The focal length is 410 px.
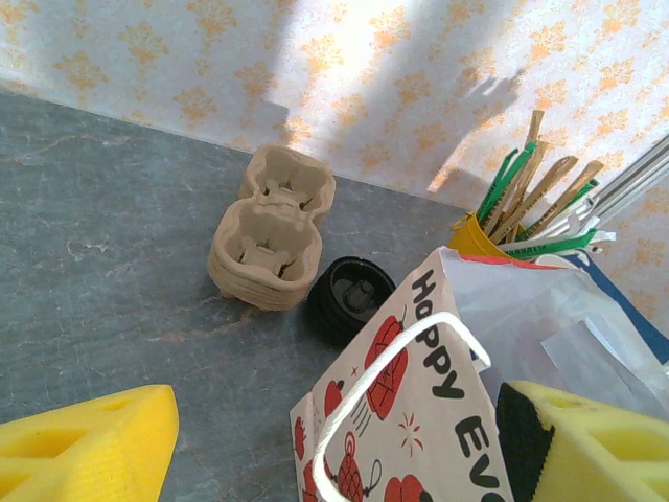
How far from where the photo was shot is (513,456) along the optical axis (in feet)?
0.28

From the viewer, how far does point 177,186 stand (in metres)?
0.52

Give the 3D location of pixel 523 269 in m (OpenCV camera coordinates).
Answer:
(0.115, 0.010, 0.243)

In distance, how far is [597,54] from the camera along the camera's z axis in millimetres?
588

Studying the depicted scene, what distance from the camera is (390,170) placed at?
71.1 centimetres

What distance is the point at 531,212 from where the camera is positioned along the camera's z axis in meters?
0.63

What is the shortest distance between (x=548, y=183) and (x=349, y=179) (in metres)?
0.29

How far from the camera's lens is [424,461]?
0.19 meters

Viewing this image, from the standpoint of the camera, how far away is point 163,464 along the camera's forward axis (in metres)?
0.09

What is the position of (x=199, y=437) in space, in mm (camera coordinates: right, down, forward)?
(-112, 159, 351)

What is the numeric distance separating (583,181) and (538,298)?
1.029 feet

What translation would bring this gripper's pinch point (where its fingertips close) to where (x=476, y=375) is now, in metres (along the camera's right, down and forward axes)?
(0.057, 0.014, 0.069)

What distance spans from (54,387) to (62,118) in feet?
1.14

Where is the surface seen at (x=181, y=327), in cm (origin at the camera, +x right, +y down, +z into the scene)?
(-14.6, 7.5, 40.4)

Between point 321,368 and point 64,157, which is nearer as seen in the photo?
point 321,368

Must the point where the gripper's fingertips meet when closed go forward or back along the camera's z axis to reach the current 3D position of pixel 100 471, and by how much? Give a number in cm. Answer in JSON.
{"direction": "back", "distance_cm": 2.7}

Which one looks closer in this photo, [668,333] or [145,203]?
[145,203]

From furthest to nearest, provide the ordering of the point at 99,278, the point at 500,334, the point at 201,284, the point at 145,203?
the point at 145,203, the point at 201,284, the point at 99,278, the point at 500,334

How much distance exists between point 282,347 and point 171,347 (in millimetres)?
111

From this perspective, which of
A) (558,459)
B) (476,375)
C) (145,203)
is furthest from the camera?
(145,203)

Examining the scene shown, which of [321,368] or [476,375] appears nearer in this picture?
[476,375]

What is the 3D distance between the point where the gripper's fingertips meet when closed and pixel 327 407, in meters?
0.22

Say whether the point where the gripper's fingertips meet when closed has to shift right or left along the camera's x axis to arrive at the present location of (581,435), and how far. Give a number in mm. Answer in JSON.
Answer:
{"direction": "right", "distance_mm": 39}

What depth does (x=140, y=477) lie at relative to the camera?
0.08 m

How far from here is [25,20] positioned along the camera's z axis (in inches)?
18.60

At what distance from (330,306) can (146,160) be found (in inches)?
12.14

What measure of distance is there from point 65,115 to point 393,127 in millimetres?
453
